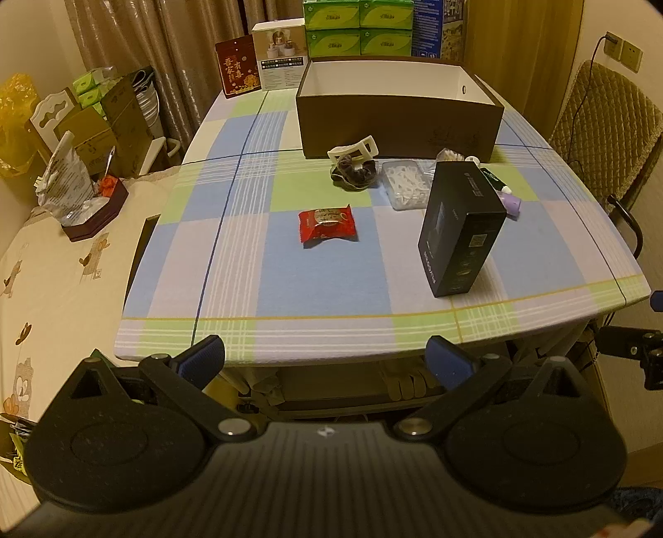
Operator: Compute the depth of the spot at (281, 257) in camera coordinates.
Robot: Approximately 0.382 metres.
Operator: i need the depth for the spot at (420, 34)
Robot: Approximately 0.603 metres.
Operator: The spot at (552, 272) — depth?
Robot: Approximately 0.342 metres.
Operator: What's the extra depth of the spot at (117, 299) beyond the spot at (476, 463)?
Robot: Approximately 0.631 metres.
Operator: When you look at this picture and think about how far things are from the camera, which would you say is nearer, the spot at (237, 511) or the spot at (63, 320)?
Robot: The spot at (237, 511).
